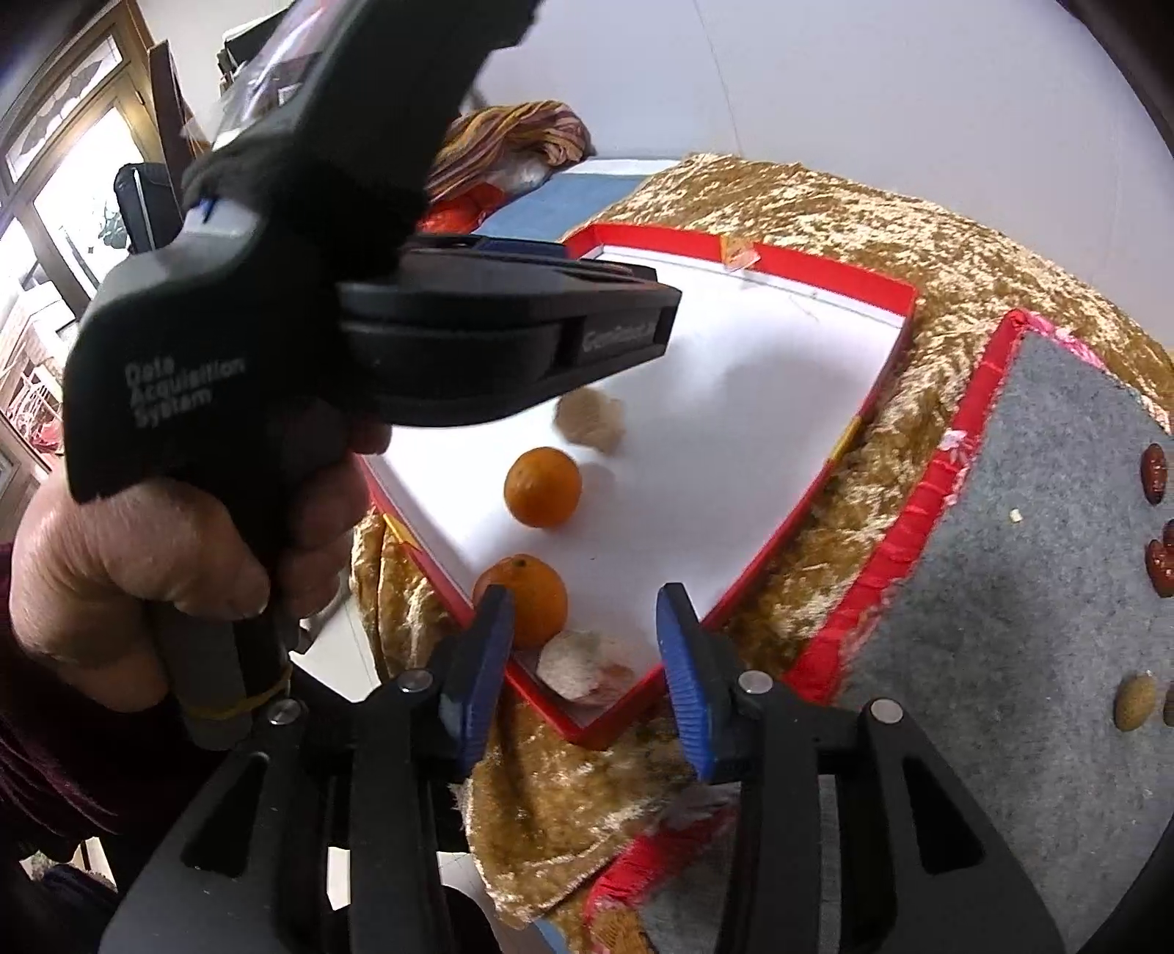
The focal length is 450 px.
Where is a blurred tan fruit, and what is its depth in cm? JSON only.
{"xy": [588, 419], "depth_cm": 22.0}
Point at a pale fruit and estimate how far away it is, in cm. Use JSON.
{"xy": [580, 665], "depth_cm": 13.6}
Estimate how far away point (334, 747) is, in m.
0.061
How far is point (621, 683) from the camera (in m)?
0.138
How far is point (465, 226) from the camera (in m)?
0.544
